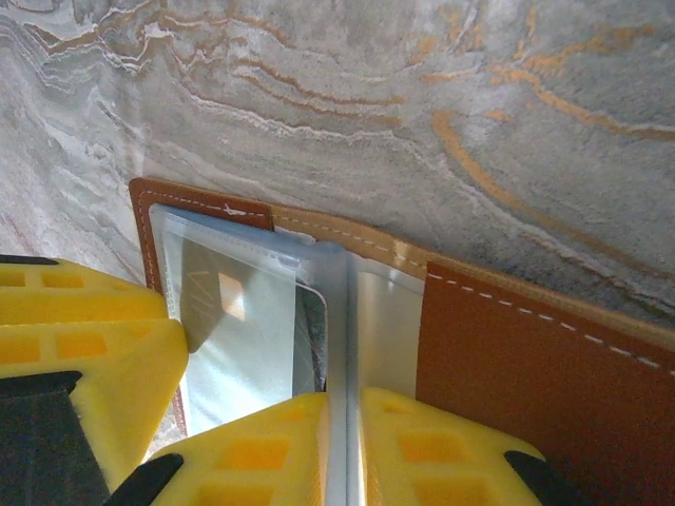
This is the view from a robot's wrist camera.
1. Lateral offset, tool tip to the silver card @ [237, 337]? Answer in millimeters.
26 mm left.
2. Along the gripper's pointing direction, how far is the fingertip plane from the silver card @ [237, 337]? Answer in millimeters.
Approximately 12 mm.
